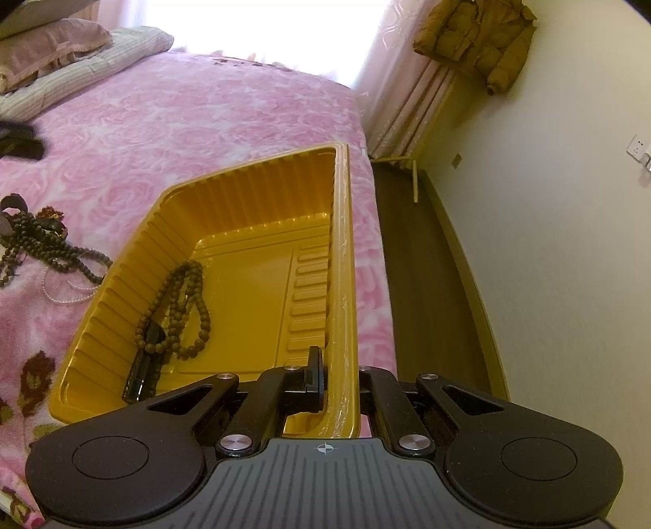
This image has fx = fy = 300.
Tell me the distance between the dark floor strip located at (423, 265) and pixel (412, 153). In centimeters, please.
86 cm
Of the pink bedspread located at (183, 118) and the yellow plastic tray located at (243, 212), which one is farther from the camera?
the pink bedspread
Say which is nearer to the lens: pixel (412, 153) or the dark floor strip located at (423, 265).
the dark floor strip located at (423, 265)
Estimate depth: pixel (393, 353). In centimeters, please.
30 cm
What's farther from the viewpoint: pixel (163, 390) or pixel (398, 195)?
pixel (398, 195)
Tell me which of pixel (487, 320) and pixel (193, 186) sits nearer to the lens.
pixel (193, 186)
